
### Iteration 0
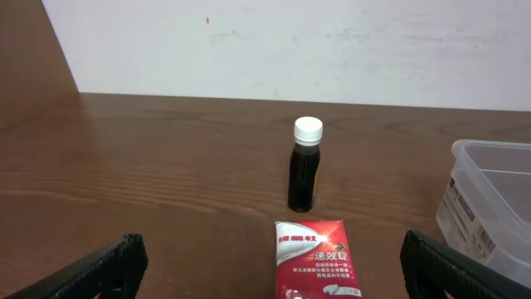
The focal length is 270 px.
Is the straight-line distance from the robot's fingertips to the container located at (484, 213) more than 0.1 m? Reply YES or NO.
YES
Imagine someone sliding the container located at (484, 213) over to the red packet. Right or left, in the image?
Left
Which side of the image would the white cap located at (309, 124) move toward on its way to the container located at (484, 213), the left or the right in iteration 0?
Right
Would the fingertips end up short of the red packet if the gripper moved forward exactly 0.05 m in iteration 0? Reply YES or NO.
YES

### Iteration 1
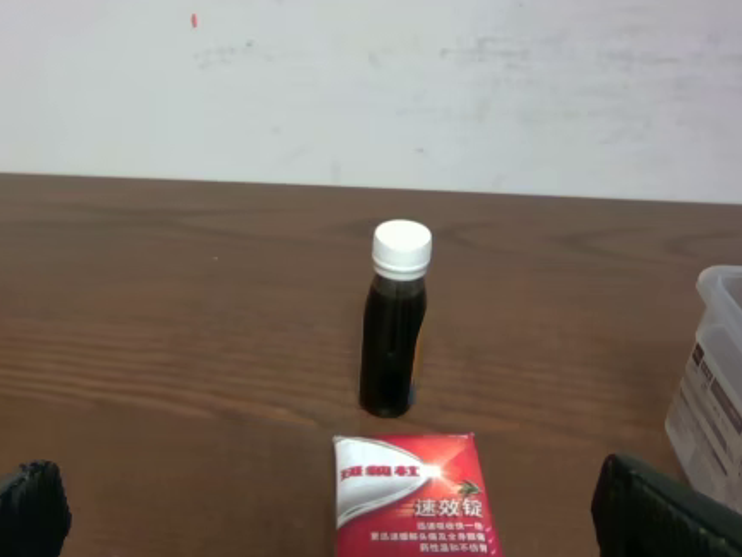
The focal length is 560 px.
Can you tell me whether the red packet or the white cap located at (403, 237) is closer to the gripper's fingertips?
The red packet

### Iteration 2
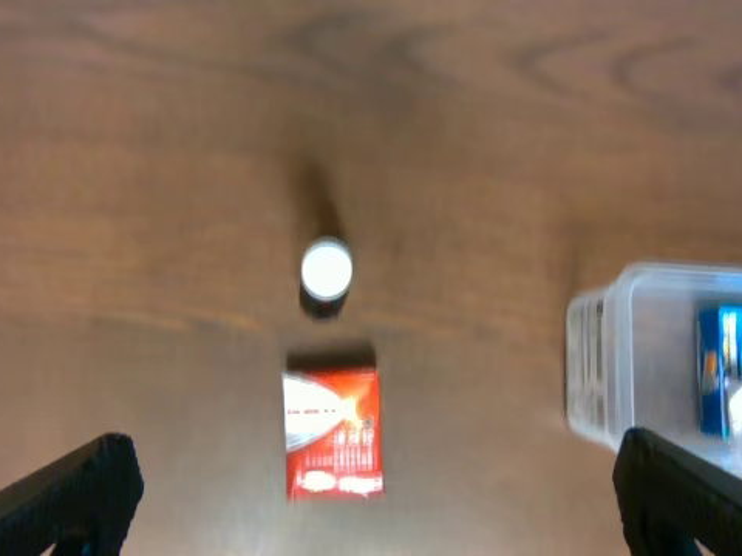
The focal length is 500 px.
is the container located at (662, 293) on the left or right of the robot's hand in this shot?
Right
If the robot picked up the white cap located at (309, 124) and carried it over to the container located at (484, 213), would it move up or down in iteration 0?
Down
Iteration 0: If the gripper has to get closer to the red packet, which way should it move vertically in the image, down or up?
Down
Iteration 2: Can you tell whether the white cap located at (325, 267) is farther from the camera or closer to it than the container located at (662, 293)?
Closer
